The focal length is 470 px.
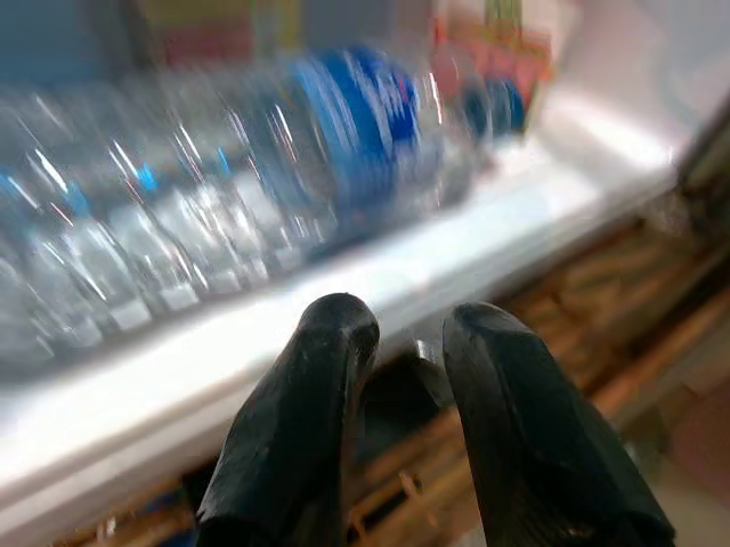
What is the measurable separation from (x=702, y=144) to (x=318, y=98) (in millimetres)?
234

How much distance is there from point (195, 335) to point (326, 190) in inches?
2.33

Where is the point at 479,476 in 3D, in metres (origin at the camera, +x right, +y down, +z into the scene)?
(0.019, 0.035, 0.079)

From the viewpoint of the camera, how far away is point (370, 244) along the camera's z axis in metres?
0.175

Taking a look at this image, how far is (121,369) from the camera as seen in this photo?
0.129 m

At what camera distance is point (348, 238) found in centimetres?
16.0

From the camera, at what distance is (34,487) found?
0.111 meters

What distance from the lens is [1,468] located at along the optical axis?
11.0cm

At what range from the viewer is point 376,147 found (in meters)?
0.138

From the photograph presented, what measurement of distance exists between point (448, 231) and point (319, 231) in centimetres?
6.4

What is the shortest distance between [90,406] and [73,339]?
0.019 m

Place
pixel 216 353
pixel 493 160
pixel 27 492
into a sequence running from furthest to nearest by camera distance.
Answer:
1. pixel 493 160
2. pixel 216 353
3. pixel 27 492

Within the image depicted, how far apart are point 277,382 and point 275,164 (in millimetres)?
85

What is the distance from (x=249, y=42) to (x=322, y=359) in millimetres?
184

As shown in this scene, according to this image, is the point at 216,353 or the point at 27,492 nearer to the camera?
the point at 27,492

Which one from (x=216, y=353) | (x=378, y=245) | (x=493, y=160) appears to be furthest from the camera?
(x=493, y=160)

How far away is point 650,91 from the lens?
259 mm

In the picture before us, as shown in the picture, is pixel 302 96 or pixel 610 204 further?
pixel 610 204

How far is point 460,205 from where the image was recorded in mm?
203

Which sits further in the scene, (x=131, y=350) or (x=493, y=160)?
(x=493, y=160)

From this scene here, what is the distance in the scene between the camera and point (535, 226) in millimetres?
206

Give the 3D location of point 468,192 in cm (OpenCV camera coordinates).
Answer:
(4.4, -3.7, 20.9)

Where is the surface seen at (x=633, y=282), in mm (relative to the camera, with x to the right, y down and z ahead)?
(148, 5, 258)
